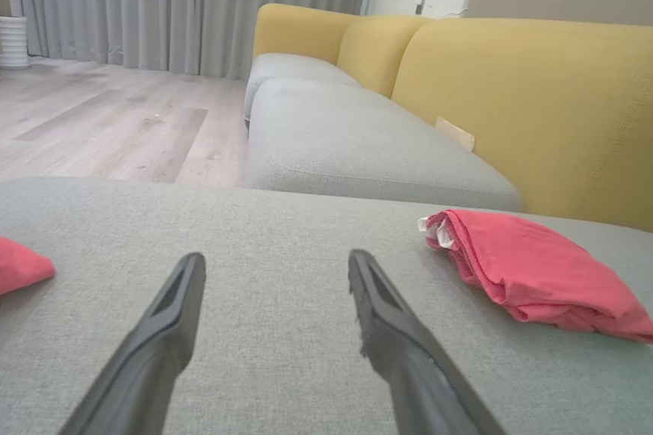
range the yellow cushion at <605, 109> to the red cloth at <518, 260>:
580mm
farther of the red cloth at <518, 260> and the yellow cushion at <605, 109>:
the yellow cushion
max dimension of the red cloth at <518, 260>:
196mm
